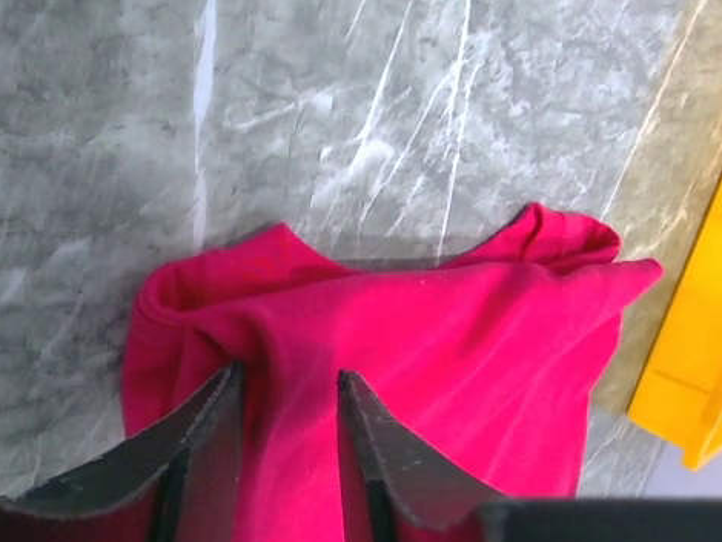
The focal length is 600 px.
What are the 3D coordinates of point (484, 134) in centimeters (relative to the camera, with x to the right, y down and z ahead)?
(4.6, -5.1, 23.4)

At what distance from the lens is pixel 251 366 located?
15.2 centimetres

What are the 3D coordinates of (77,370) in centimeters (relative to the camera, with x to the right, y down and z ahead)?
(-7.0, 2.5, 14.2)

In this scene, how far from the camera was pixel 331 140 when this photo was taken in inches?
7.07

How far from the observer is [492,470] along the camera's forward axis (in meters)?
0.27

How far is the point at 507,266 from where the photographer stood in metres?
0.24

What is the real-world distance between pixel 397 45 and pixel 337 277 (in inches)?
2.85

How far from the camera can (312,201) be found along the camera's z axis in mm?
182

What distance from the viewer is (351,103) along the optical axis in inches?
7.11

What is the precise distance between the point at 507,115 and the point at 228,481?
18.2cm

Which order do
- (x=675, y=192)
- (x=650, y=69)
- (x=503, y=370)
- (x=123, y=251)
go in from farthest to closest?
1. (x=675, y=192)
2. (x=650, y=69)
3. (x=503, y=370)
4. (x=123, y=251)

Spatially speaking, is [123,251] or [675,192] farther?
[675,192]

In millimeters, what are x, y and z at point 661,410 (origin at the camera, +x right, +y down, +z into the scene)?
(235, 110, 481)

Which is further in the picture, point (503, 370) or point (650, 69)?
point (650, 69)

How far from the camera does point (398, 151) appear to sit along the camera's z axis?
203 millimetres

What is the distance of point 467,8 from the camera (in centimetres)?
20.4

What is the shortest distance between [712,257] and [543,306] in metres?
0.29

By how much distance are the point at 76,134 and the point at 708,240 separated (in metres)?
0.47

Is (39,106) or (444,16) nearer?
(39,106)

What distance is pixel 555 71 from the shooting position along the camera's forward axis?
25.6cm

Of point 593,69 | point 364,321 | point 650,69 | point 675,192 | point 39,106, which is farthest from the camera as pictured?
point 675,192

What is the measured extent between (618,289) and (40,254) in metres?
0.24

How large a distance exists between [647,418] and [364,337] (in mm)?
398
